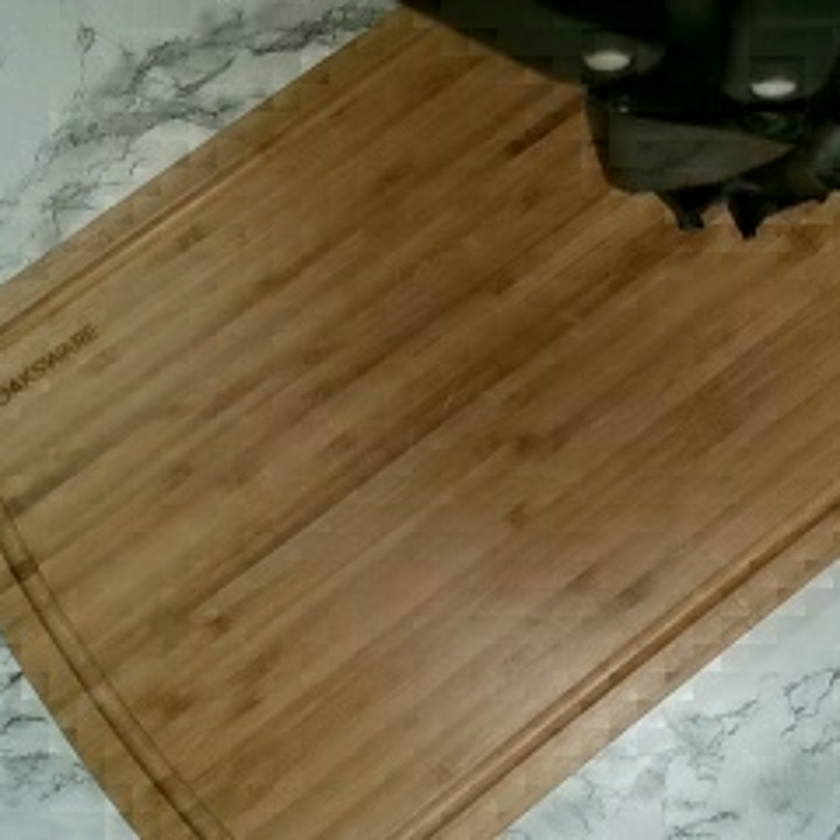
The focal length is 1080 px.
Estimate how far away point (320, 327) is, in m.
0.439
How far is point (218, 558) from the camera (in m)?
0.421
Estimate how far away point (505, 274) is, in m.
0.441
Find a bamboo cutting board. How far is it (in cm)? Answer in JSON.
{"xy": [470, 456], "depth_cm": 42.5}
